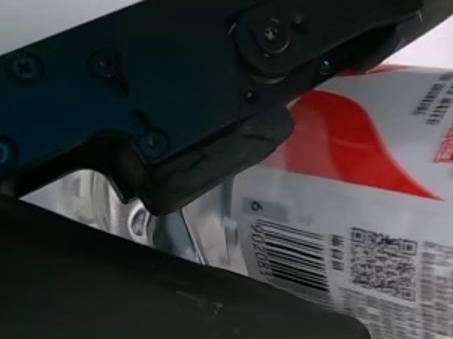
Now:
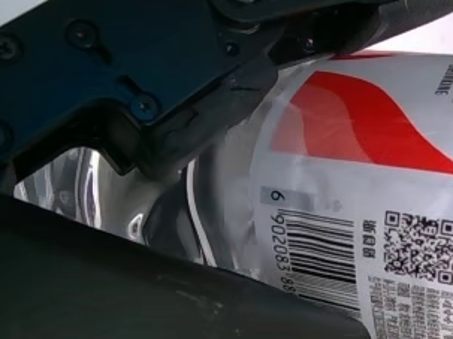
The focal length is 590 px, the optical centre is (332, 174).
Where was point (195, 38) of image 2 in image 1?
moved
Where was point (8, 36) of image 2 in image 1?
on the gripper
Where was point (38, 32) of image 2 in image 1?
on the gripper
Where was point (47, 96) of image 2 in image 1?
on the gripper
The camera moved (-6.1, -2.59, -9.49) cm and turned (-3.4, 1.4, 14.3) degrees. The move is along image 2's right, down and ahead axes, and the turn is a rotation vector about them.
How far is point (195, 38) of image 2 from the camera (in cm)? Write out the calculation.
In image 1: it moved, so can't triangulate
Depth by eye ≈ 7.8 cm
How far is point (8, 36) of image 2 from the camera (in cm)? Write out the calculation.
In image 1: it moves with the camera, so can't triangulate
Depth by eye ≈ 6.8 cm
